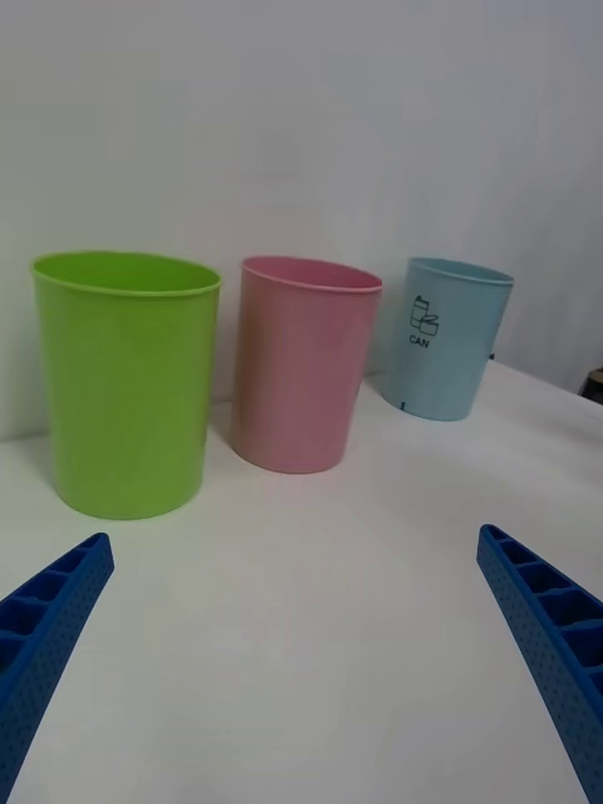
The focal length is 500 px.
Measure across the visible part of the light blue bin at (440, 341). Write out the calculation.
Actual size ≈ 25.0 cm
Edge pixels: (417, 416), (464, 263)
Apparent size = √((464 − 417)² + (416 − 263)²) = 160 px
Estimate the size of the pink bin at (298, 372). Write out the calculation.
Actual size ≈ 25.7 cm
Edge pixels: (298, 473), (313, 259)
Apparent size = √((313 − 298)² + (473 − 259)²) = 215 px
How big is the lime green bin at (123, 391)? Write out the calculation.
Actual size ≈ 25.5 cm
Edge pixels: (126, 253), (126, 520)
Apparent size = 520 − 253 = 267 px
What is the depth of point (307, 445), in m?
0.53
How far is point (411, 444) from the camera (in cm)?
63.4
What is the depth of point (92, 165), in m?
0.47
